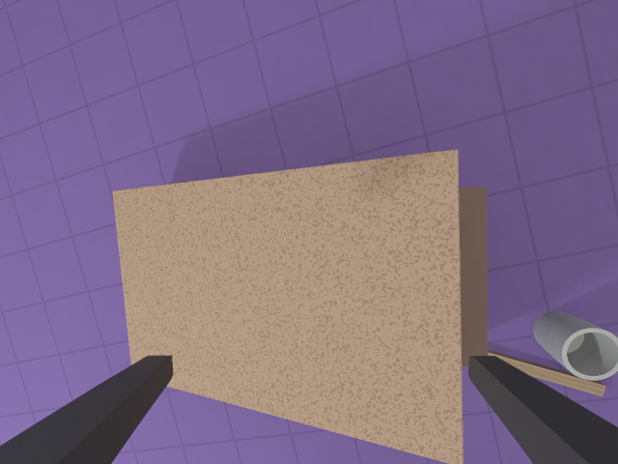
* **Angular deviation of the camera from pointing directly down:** 11 degrees
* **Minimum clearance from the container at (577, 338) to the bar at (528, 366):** 1.3 cm
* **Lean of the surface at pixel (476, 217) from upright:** 90 degrees
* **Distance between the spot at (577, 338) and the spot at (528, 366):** 3.8 cm
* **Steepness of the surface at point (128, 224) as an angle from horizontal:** 14 degrees
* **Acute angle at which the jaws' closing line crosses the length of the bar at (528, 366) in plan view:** 14 degrees
